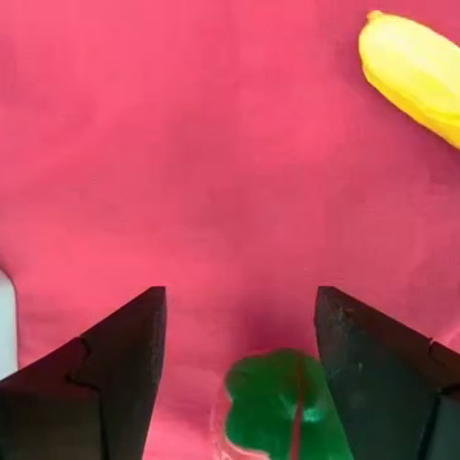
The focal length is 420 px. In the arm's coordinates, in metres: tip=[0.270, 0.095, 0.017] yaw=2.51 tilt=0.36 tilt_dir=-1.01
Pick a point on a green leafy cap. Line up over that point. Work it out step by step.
Green leafy cap: pixel (276, 408)
Spot straight below the gripper: (256, 287)
Error right in the image ≈ 0.011 m
Error up in the image ≈ -0.020 m
Image right, in the arm's axes = (cos(yaw), sin(yaw)) = (cos(2.51), sin(2.51)) = (-0.807, 0.590)
Image up, in the arm's axes = (-sin(yaw), cos(yaw)) = (-0.590, -0.807)
Move = error right * image right + error up * image up = 0.011 * (-0.807, 0.590) + (-0.020) * (-0.590, -0.807) = (0.003, 0.023) m
Target = tip + move = (0.270, 0.095) + (0.003, 0.023) = (0.273, 0.118) m
Length of the move = sqrt(0.003^2 + 0.023^2) = 0.023 m
Lined up before moving (within 0.02 m)? 0.023 >= 0.02, so no
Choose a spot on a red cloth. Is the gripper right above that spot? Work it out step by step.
Red cloth: pixel (175, 152)
Spot straight below the gripper: (256, 287)
Error right in the image ≈ -0.024 m
Error up in the image ≈ 0.039 m
Image right, in the arm's axes = (cos(yaw), sin(yaw)) = (cos(2.51), sin(2.51)) = (-0.807, 0.590)
Image up, in the arm's axes = (-sin(yaw), cos(yaw)) = (-0.590, -0.807)
Move = error right * image right + error up * image up = -0.024 * (-0.807, 0.590) + 0.039 * (-0.590, -0.807) = (-0.004, -0.046) m
Target = tip + move = (0.270, 0.095) + (-0.004, -0.046) = (0.266, 0.049) m
Length of the move = sqrt((-0.004)^2 + (-0.046)^2) = 0.046 m
Lined up (within 0.02 m)? 0.046 >= 0.02, so no
